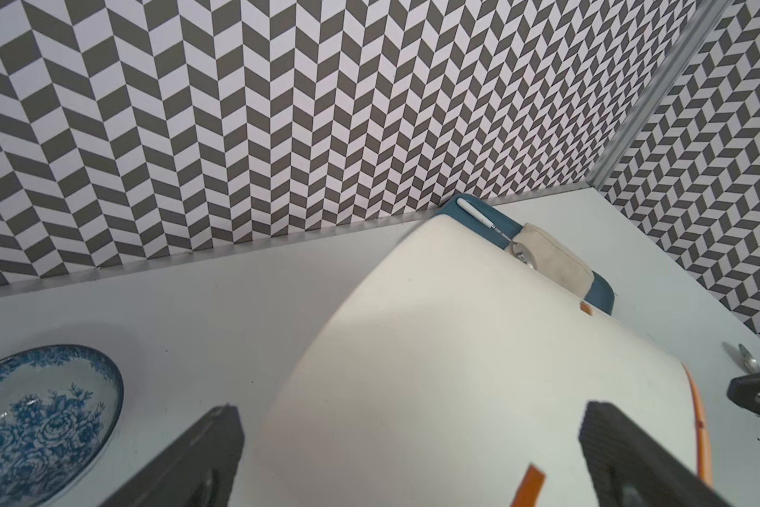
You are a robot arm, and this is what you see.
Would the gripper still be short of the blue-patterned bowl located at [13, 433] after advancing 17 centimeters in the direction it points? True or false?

False.

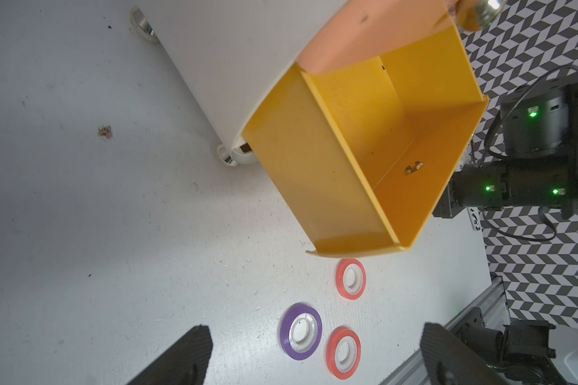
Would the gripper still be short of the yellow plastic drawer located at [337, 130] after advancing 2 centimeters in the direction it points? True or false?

True.

